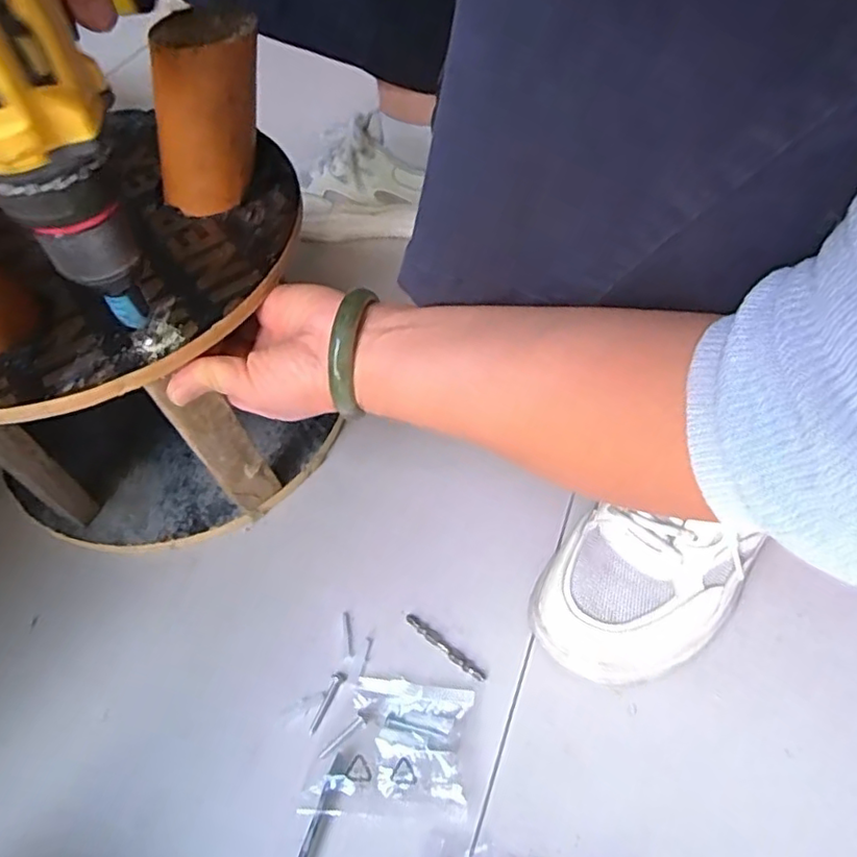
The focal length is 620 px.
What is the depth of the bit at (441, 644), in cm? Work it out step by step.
Edges: (406, 615), (485, 680)
True size: about 6.5 cm
Size in pixels = sqrt((485 - 406)^2 + (680 - 615)^2) = 102 px
Depth = focal length * true size / size in pixels = 620 * 6.5 / 102 = 39.5 cm
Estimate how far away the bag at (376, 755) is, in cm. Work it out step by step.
Edges: (299, 800), (466, 800)
True size: about 9.7 cm
Size in pixels = 466 - 299 = 167 px
Depth = focal length * true size / size in pixels = 620 * 9.7 / 167 = 36.0 cm
